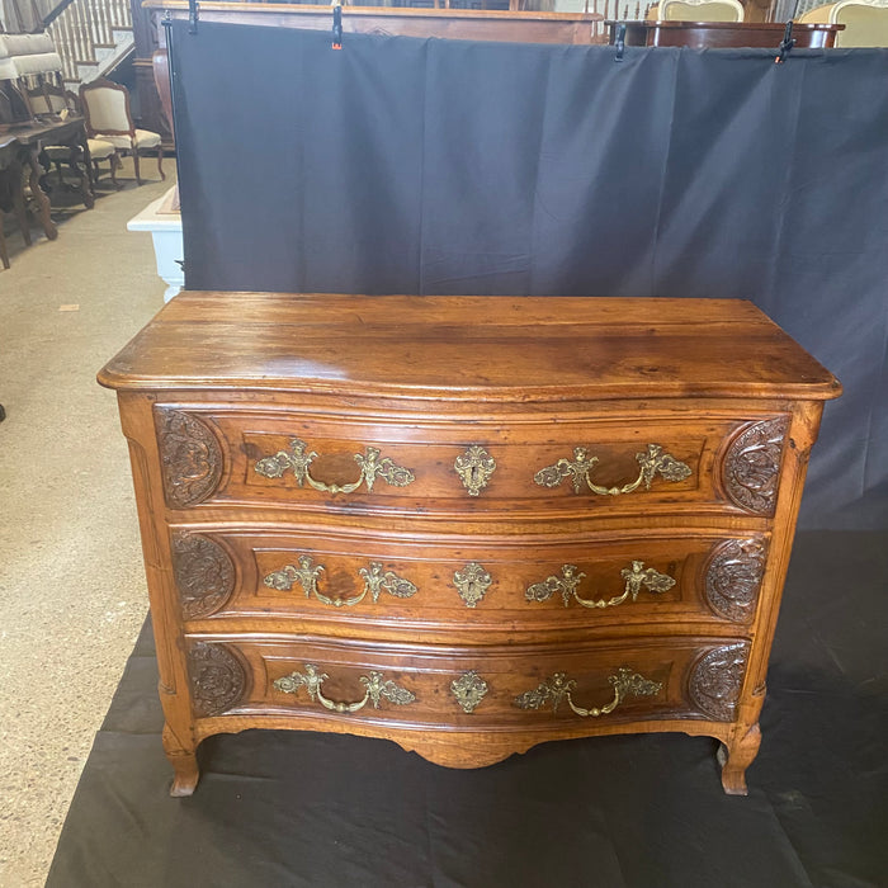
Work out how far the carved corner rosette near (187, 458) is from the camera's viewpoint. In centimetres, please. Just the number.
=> 216.3
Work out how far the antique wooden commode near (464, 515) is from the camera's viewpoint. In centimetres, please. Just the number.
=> 219.3
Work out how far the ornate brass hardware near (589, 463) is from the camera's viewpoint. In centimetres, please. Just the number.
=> 216.0
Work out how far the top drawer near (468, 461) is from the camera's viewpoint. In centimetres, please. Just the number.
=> 213.9
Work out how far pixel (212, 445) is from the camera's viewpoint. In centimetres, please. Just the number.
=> 215.7
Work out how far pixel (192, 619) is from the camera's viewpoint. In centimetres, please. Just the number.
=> 231.5
